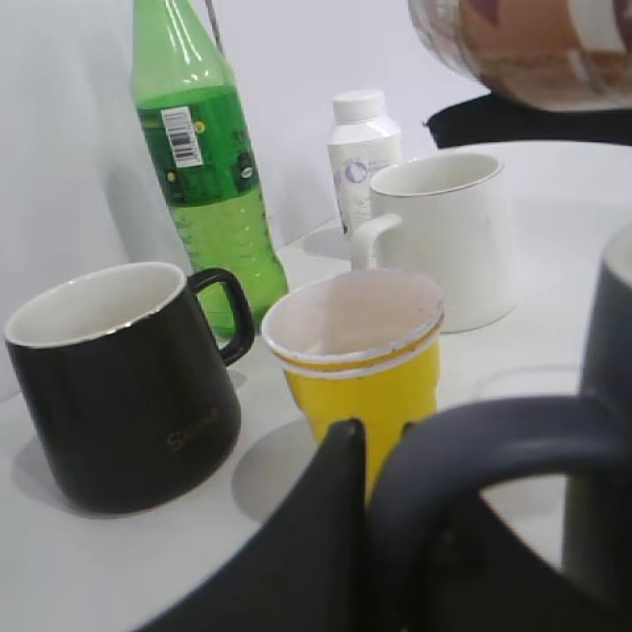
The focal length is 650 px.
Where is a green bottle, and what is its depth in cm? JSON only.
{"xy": [202, 158], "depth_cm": 38.3}
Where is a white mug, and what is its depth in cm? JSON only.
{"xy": [445, 237], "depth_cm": 37.4}
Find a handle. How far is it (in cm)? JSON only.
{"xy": [498, 449], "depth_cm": 7.2}
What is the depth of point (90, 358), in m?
0.267
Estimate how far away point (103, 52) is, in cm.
43.7
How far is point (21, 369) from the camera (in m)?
0.280
